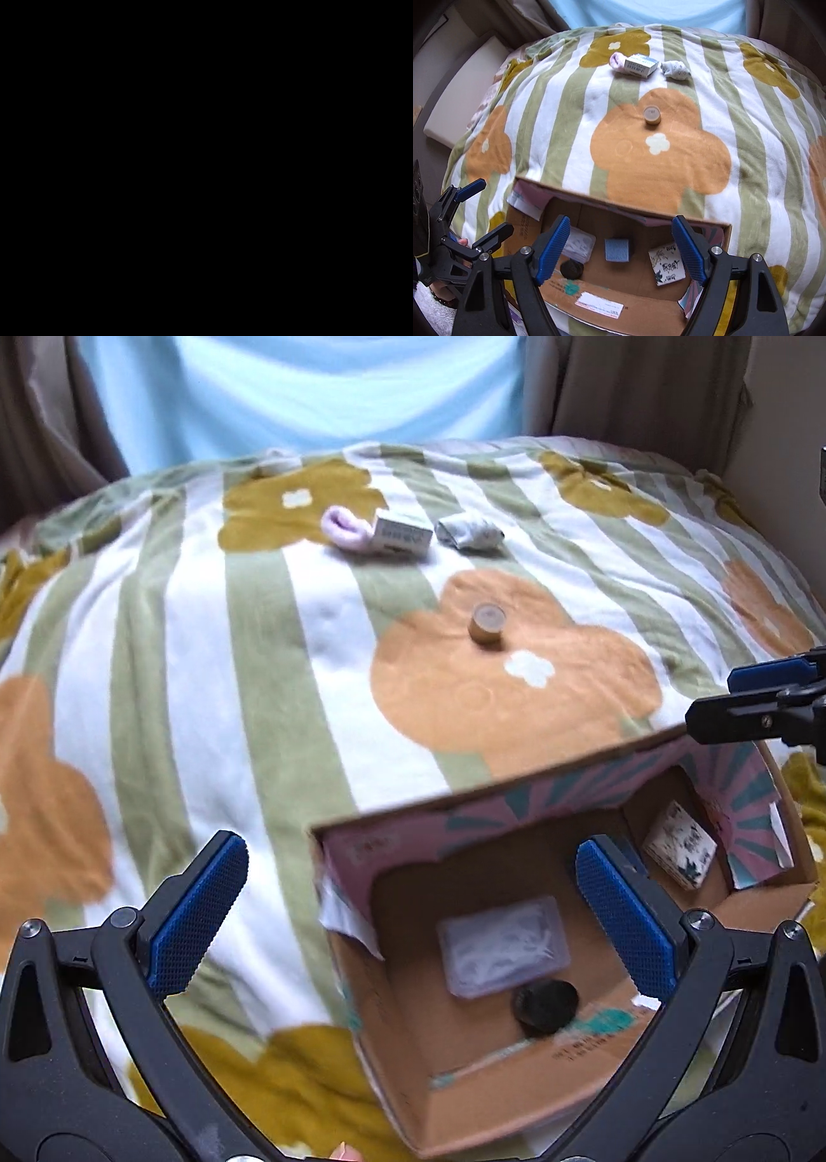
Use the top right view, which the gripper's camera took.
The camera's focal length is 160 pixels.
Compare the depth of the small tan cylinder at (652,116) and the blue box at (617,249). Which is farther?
The small tan cylinder
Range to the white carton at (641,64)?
About 30.4 cm
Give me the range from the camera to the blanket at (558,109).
About 37.0 cm
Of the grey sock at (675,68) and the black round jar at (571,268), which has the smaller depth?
The black round jar
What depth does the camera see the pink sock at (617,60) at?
About 33.7 cm
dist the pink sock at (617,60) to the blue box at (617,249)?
About 43.1 cm
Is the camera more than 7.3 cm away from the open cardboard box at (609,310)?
Yes
